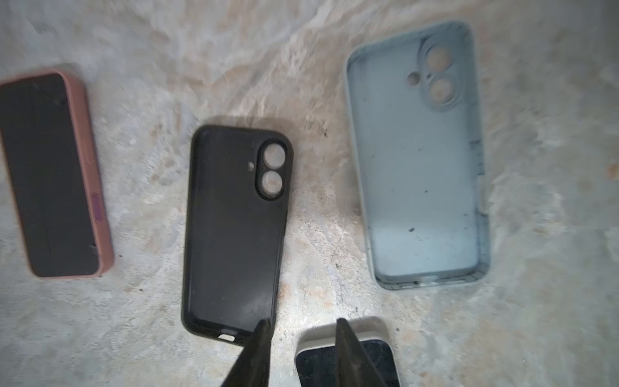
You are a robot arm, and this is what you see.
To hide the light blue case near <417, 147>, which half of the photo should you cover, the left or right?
right
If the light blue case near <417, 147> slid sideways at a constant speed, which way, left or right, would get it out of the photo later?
left
